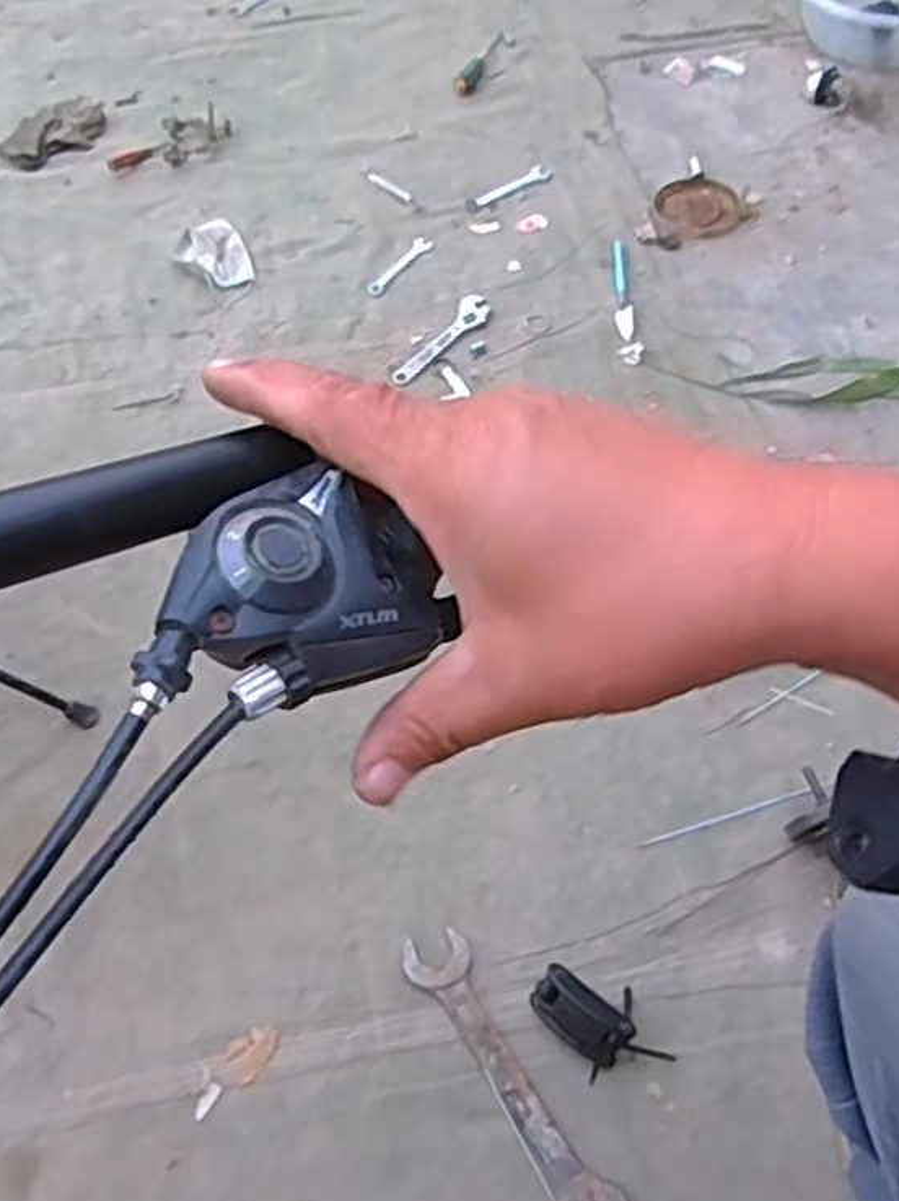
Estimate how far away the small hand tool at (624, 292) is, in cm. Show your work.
Edges: (616, 239), (627, 344)
True size across the line of sight ~ 14.7 cm
Apparent size = sqrt((627 - 616)**2 + (344 - 239)**2) = 106 px
Focal length ~ 1010 px
Depth = focal length * true size / apparent size = 1010 * 14.7 / 106 = 140.1 cm
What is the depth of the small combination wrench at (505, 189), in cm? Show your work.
Edges: (468, 207), (550, 169)
True size across the line of sight ~ 14.0 cm
Apparent size = sqrt((550 - 468)**2 + (207 - 169)**2) = 90 px
Depth = focal length * true size / apparent size = 1010 * 14.0 / 90 = 157.1 cm
